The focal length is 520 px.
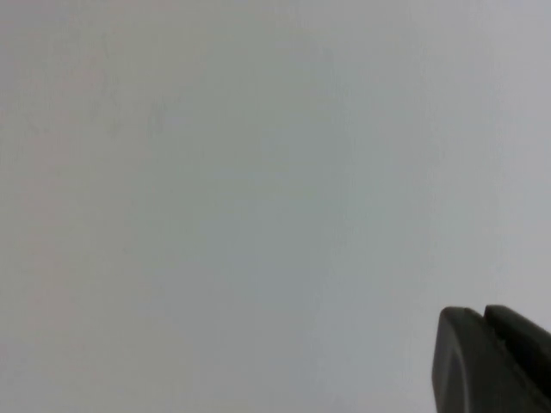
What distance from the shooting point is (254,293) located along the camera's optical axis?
51.6 cm

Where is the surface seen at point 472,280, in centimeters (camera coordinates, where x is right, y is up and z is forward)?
(20.3, -6.8, 53.0)

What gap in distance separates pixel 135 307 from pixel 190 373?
0.085 meters

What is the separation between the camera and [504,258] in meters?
0.529

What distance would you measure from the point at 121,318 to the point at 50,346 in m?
0.074

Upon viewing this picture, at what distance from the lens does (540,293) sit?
533mm

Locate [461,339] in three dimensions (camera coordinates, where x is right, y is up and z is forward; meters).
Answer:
(0.034, -0.023, 0.094)

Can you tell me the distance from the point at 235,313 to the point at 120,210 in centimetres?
15.1

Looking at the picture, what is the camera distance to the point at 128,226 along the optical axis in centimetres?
50.4

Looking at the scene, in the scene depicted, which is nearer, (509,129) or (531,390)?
(531,390)

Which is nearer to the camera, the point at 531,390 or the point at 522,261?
the point at 531,390

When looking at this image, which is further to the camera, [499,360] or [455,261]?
[455,261]

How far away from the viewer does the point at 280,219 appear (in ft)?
1.677

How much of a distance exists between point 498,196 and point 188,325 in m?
0.335

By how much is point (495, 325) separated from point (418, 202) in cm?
43.1

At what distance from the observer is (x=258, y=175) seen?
1.658 ft

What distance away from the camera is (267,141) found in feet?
1.649

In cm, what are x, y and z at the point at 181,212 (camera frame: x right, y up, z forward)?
(-8.8, 0.2, 50.5)

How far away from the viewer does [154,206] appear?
0.504 metres

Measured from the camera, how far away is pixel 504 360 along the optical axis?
8.6 centimetres

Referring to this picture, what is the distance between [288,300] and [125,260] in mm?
165
